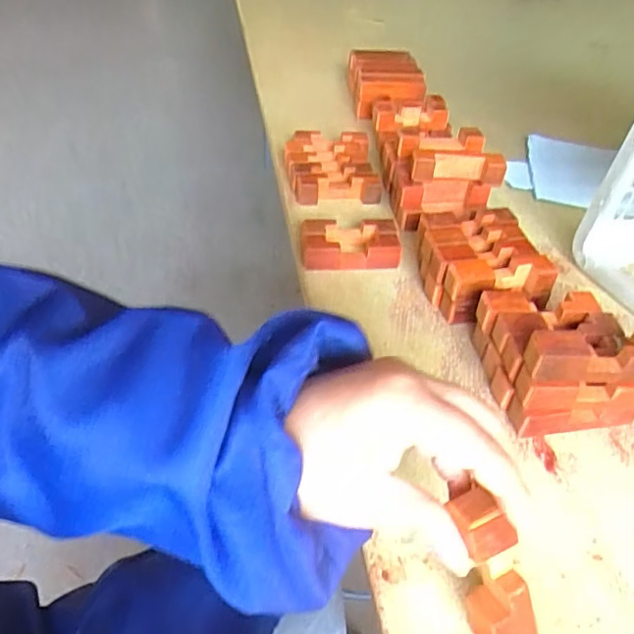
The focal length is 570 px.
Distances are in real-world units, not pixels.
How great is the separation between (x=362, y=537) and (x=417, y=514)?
37 mm

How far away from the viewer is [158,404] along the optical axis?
0.721ft

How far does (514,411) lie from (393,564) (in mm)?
121

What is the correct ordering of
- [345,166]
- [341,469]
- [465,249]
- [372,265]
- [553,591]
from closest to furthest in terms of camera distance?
1. [341,469]
2. [553,591]
3. [465,249]
4. [372,265]
5. [345,166]

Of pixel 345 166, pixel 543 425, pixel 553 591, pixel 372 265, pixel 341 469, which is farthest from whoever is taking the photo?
pixel 345 166

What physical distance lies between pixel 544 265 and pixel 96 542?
57.6 cm

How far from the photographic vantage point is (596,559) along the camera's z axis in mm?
293

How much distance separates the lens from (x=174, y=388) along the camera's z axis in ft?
0.72

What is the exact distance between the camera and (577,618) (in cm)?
27.2

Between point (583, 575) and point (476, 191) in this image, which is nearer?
point (583, 575)

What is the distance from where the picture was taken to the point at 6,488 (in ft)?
0.83

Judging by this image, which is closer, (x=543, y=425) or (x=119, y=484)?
(x=119, y=484)

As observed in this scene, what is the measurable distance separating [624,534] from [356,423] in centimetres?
18.9

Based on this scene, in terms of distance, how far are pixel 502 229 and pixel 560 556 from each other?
0.24 metres

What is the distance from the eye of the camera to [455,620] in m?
0.27

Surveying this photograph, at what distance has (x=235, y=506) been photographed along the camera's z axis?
235 mm

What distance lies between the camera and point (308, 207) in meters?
0.51

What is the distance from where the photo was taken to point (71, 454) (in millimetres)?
230

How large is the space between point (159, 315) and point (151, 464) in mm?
66

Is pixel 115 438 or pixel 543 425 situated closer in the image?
pixel 115 438

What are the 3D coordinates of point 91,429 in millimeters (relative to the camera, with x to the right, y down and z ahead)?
(-89, 44, 227)

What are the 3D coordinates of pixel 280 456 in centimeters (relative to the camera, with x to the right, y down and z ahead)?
(-1.3, 4.8, 19.6)

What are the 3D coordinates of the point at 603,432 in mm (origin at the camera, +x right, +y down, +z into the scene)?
(176, 71, 349)
